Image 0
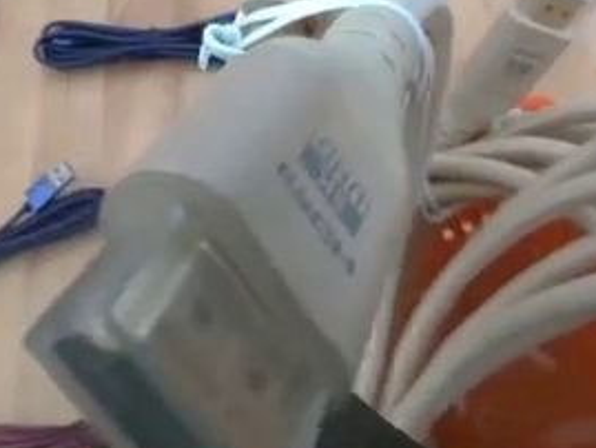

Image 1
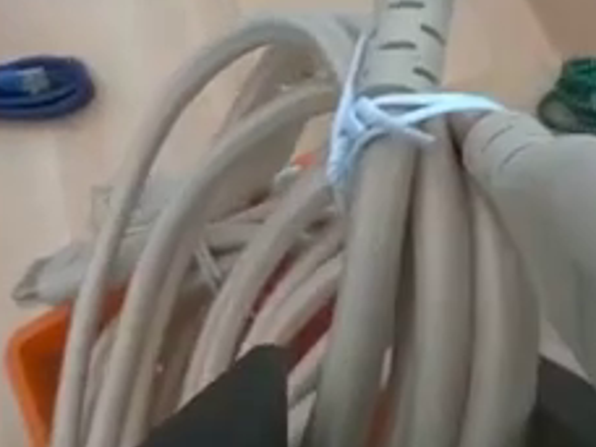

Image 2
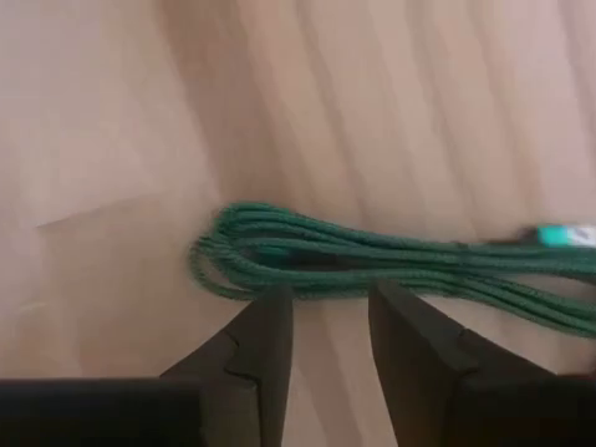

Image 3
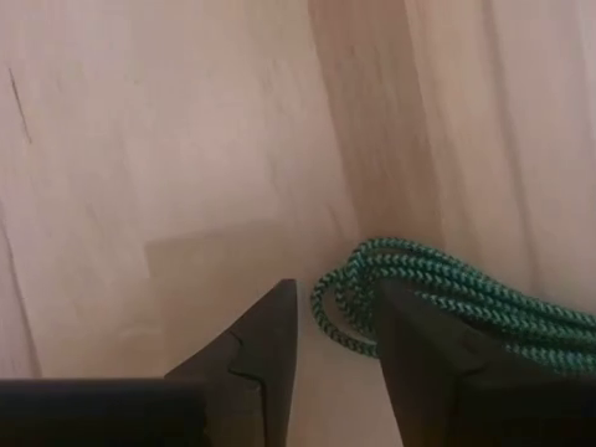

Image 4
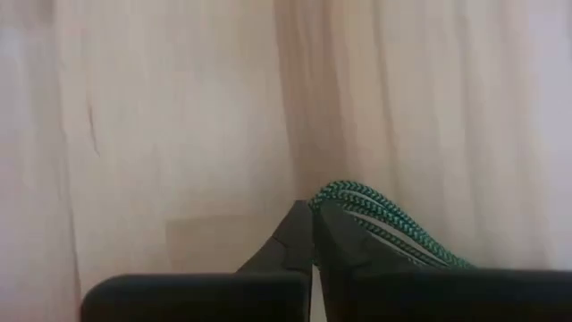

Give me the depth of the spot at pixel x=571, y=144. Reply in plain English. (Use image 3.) The spot at pixel x=571, y=144 sits about 11.9 cm away.
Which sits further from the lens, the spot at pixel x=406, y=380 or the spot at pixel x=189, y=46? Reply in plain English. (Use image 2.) Farther: the spot at pixel x=189, y=46
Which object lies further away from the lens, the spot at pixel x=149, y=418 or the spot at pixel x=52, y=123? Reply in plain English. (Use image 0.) The spot at pixel x=52, y=123 lies farther out.
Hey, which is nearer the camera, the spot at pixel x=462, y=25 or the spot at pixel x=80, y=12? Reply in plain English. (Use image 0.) The spot at pixel x=462, y=25.
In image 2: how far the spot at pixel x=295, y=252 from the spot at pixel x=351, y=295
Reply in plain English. I'd say 2.6 cm.
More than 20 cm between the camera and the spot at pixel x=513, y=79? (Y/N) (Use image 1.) Y
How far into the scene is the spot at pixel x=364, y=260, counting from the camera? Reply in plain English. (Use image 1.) Close to 10.0 cm.
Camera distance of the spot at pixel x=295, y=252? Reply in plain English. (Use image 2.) Roughly 14.6 cm from the viewpoint.
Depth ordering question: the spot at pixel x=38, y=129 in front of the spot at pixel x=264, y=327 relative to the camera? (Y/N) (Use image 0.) N
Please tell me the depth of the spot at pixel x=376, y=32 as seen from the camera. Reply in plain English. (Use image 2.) 15.1 cm or so.
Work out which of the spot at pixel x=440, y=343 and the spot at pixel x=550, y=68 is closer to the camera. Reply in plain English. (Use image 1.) The spot at pixel x=440, y=343 sits closer.
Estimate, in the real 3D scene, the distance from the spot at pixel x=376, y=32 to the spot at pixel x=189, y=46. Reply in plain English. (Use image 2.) I'd say 6.9 cm.
